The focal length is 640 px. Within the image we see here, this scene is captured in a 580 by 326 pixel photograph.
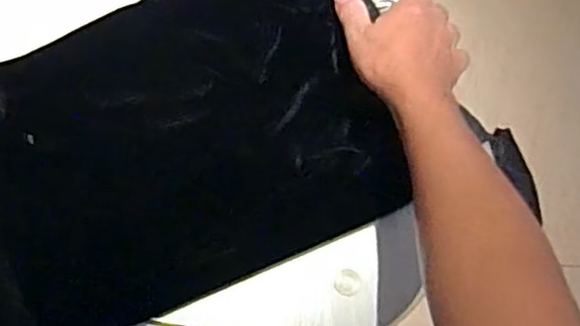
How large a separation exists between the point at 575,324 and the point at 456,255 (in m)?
0.076

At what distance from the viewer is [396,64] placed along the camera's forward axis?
533mm

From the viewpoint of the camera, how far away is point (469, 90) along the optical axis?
54.54 inches

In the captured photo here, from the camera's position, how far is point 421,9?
0.591 metres

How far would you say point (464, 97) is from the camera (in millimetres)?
1372

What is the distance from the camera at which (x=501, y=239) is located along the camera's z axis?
414mm

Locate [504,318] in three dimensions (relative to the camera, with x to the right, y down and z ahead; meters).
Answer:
(0.121, 0.089, 0.381)

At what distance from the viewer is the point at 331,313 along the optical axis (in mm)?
577

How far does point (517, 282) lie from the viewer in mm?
392

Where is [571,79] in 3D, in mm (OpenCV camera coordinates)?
(593, -177, 1439)

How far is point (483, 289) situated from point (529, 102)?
1083 millimetres

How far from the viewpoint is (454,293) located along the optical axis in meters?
0.408

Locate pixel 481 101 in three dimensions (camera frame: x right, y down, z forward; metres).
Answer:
(0.390, -0.126, 1.378)

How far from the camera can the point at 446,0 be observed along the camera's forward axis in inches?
56.03
